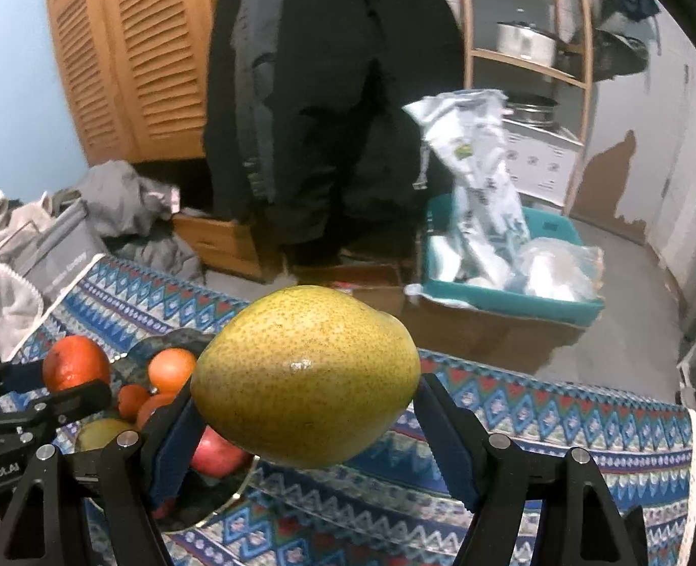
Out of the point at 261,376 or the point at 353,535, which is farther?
the point at 353,535

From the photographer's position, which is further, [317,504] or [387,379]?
[317,504]

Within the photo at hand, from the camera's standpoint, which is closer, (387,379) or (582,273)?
(387,379)

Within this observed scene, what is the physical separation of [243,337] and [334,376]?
30 millimetres

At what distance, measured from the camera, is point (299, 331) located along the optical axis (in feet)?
0.295

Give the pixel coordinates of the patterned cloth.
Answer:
[555,449]

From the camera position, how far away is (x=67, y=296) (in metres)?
0.412

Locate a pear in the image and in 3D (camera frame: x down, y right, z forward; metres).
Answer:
[307, 373], at (0.025, -0.011, 0.085)

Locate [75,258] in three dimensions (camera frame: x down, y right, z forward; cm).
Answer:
(-5.9, -55.8, 46.1)

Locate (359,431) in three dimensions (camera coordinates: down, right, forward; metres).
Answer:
(0.046, 0.004, 0.090)

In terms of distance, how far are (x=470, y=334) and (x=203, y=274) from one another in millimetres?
862

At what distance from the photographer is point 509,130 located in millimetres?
550

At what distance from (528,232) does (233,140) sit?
2.172 ft

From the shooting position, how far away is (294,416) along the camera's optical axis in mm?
83

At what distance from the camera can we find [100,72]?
545 millimetres

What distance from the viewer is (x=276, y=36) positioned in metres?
0.396

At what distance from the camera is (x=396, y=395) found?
0.314 feet

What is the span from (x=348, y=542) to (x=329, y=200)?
0.553 meters

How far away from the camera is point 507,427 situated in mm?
283
